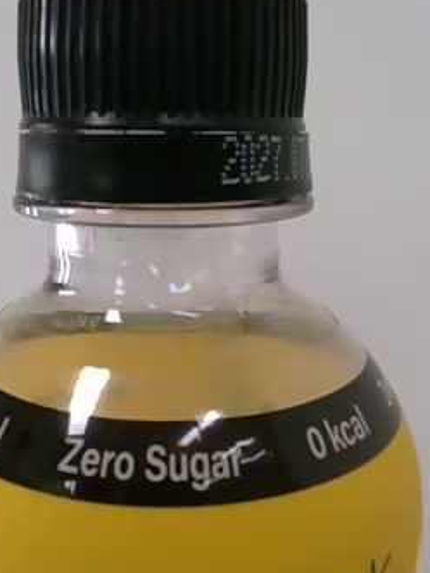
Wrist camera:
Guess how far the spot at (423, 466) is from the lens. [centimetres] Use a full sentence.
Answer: The spot at (423, 466) is at a depth of 33.4 centimeters.
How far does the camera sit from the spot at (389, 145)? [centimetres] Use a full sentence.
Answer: The photo places the spot at (389, 145) at a depth of 32.3 centimeters.
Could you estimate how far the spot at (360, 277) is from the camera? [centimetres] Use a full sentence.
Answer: Measured from the camera, the spot at (360, 277) is 33.7 centimeters away.
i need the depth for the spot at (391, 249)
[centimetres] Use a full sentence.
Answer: Along the camera's viewing axis, the spot at (391, 249) is 32.8 centimeters out.
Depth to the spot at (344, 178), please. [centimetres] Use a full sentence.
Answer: The spot at (344, 178) sits 33.5 centimeters from the camera.
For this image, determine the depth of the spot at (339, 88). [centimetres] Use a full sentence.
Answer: Looking through the camera, the spot at (339, 88) is about 33.1 centimeters away.
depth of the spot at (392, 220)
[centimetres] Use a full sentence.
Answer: The camera sees the spot at (392, 220) at a depth of 32.6 centimeters.
